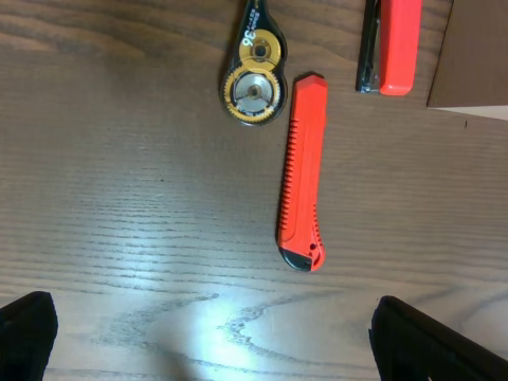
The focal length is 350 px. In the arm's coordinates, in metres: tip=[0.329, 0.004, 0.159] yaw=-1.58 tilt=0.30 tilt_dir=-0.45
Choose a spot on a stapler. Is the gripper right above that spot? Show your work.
Stapler: at (386, 61)
Going straight down, the gripper lands at: (181, 193)
Offset right in the image ≈ 0.130 m
Offset up in the image ≈ 0.093 m
Image right, in the arm's axes = (cos(yaw), sin(yaw)) = (cos(-1.58), sin(-1.58)) = (-0.009, -1.000)
Image up, in the arm's axes = (-sin(yaw), cos(yaw)) = (1.000, -0.009)
Move = offset right × image right + offset up × image up = 0.130 × (-0.009, -1.000) + 0.093 × (1.000, -0.009) = (0.092, -0.131) m
Goal = tip + move = (0.329, 0.004) + (0.092, -0.131) = (0.421, -0.127) m
Distance to move = √(0.092² + (-0.131)²) = 0.160 m
Lined up (within 0.02 m)? 0.160 ≥ 0.02, so no
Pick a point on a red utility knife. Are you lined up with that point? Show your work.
Red utility knife: at (300, 242)
Going straight down, the gripper lands at: (181, 193)
Offset right in the image ≈ 0.090 m
Offset up in the image ≈ -0.037 m
Image right, in the arm's axes = (cos(yaw), sin(yaw)) = (cos(-1.58), sin(-1.58)) = (-0.009, -1.000)
Image up, in the arm's axes = (-sin(yaw), cos(yaw)) = (1.000, -0.009)
Move = offset right × image right + offset up × image up = 0.090 × (-0.009, -1.000) + (-0.037) × (1.000, -0.009) = (-0.038, -0.090) m
Goal = tip + move = (0.329, 0.004) + (-0.038, -0.090) = (0.291, -0.086) m
Distance to move = √((-0.038)² + (-0.090)²) = 0.098 m
Lined up (within 0.02 m)? 0.098 ≥ 0.02, so no
